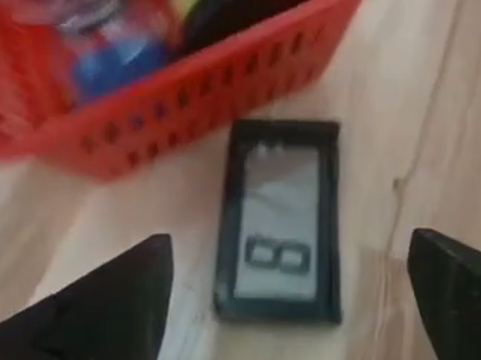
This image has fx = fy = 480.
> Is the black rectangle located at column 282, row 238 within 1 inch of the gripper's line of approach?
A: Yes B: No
A
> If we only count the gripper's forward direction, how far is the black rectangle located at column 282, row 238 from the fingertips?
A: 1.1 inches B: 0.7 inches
A
